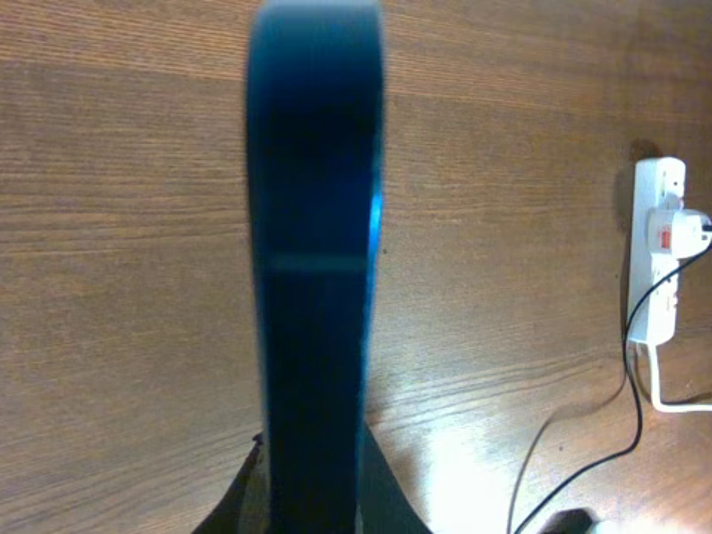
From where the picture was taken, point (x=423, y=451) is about 42.4 cm away.
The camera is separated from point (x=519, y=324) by 47.4 cm.
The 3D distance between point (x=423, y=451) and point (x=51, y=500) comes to 28.4 cm.
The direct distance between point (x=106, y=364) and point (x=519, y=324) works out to 36.4 cm.
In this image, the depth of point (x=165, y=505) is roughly 31.1 cm.
